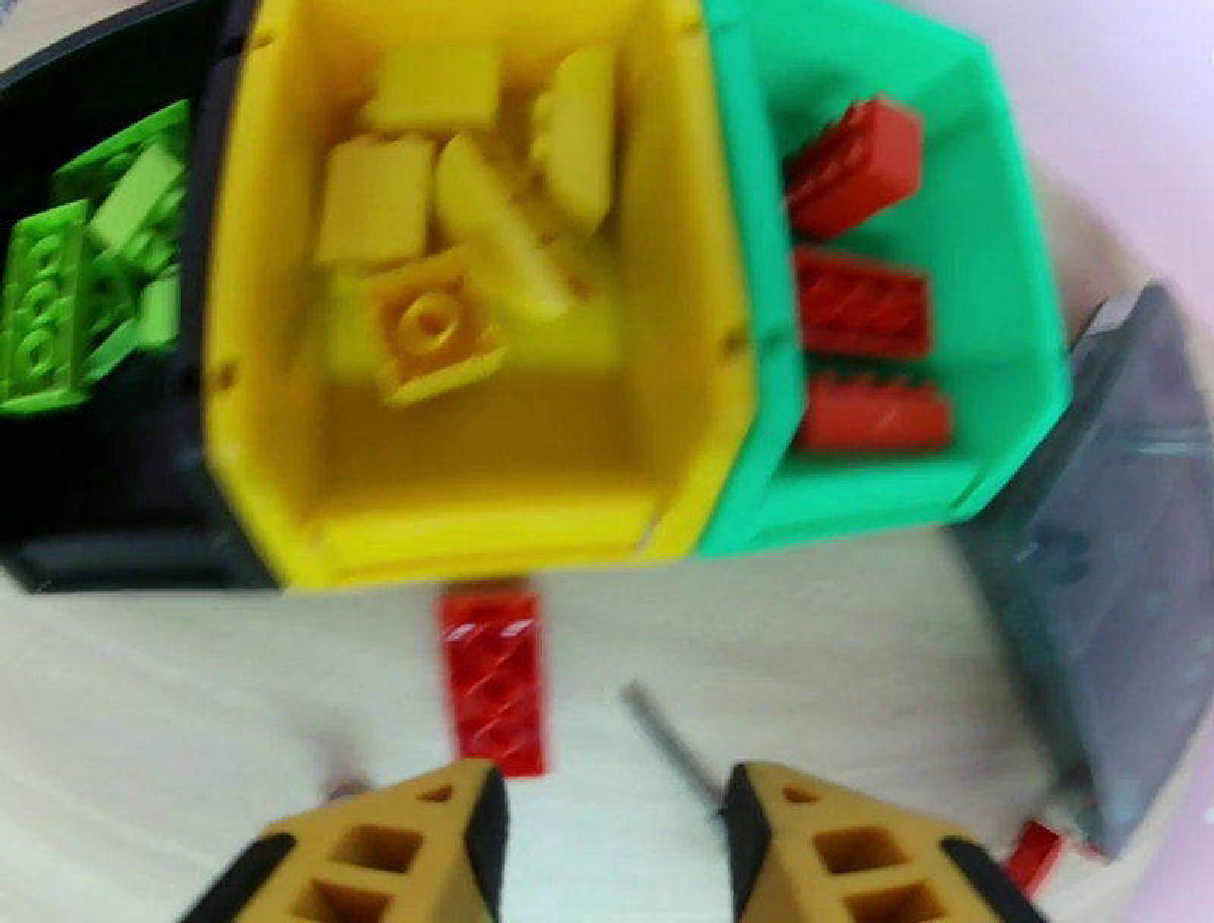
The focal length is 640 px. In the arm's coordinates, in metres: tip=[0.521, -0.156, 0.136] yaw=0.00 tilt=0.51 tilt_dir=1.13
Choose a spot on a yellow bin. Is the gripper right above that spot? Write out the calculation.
Yellow bin: pixel (471, 526)
Where the gripper would land: (538, 626)
Gap right in the image ≈ -0.020 m
Gap up in the image ≈ 0.033 m
Image right, in the arm's axes = (cos(yaw), sin(yaw)) = (cos(0.00), sin(0.00)) = (1.000, 0.000)
Image up, in the arm's axes = (-sin(yaw), cos(yaw)) = (0.000, 1.000)
Move = gap right × image right + gap up × image up = -0.020 × (1.000, 0.000) + 0.033 × (0.000, 1.000) = (-0.020, 0.033) m
New position = tip + move = (0.521, -0.156) + (-0.020, 0.033) = (0.501, -0.123) m
Distance to move = √((-0.020)² + 0.033²) = 0.039 m
Lined up (within 0.02 m)? 0.039 ≥ 0.02, so no
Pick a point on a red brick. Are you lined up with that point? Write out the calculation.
Red brick: pixel (493, 680)
Where the gripper would land: (538, 626)
Gap right in the image ≈ -0.014 m
Gap up in the image ≈ -0.018 m
Image right, in the arm's axes = (cos(yaw), sin(yaw)) = (cos(0.00), sin(0.00)) = (1.000, 0.000)
Image up, in the arm's axes = (-sin(yaw), cos(yaw)) = (0.000, 1.000)
Move = gap right × image right + gap up × image up = -0.014 × (1.000, 0.000) + (-0.018) × (0.000, 1.000) = (-0.014, -0.018) m
New position = tip + move = (0.521, -0.156) + (-0.014, -0.018) = (0.507, -0.174) m
Distance to move = √((-0.014)² + (-0.018)²) = 0.023 m
Lined up (within 0.02 m)? 0.023 ≥ 0.02, so no
